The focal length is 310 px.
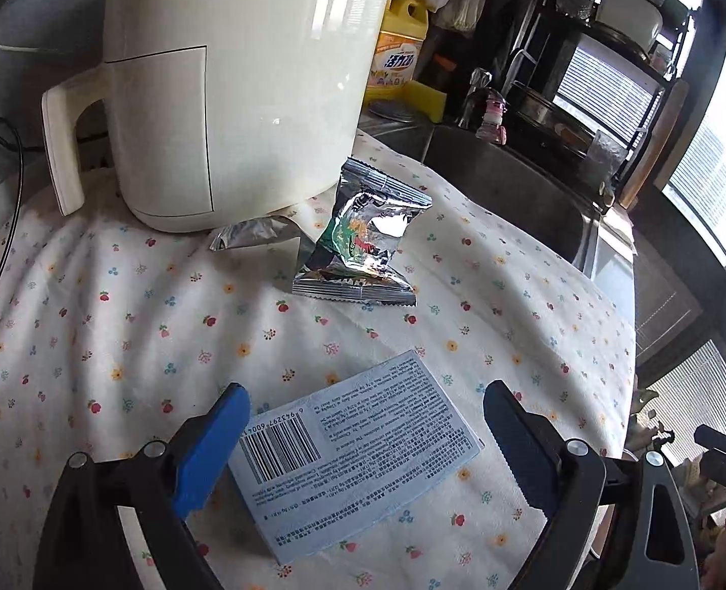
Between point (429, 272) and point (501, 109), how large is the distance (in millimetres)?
355

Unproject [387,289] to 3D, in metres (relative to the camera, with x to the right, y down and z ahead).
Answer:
(0.015, -0.003, 0.198)

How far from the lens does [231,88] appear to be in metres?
0.130

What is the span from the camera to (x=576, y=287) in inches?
9.73

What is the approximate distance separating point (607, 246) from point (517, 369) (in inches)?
13.73

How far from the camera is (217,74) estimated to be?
11.9cm

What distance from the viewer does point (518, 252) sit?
25.2cm

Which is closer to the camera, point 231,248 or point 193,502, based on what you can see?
point 193,502

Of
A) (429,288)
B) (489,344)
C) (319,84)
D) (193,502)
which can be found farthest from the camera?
(429,288)

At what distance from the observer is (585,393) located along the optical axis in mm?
173

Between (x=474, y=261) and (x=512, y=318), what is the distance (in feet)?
0.175

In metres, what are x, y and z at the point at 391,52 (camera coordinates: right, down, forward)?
(0.045, -0.397, 0.394)

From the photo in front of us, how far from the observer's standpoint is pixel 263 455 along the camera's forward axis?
108 mm

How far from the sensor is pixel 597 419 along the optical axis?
0.533 ft

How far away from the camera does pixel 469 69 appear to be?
1.615 ft

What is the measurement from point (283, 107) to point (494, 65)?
0.577 metres

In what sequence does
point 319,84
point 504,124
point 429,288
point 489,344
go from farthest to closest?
point 504,124, point 429,288, point 489,344, point 319,84

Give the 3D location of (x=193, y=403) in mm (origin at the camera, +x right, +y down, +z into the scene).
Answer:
(-86, 54, 133)

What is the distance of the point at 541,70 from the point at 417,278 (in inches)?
29.34

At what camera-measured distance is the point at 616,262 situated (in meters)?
0.346

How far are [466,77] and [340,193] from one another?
22.32 inches

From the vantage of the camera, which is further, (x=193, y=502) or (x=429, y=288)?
(x=429, y=288)

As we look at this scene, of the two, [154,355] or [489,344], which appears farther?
[489,344]
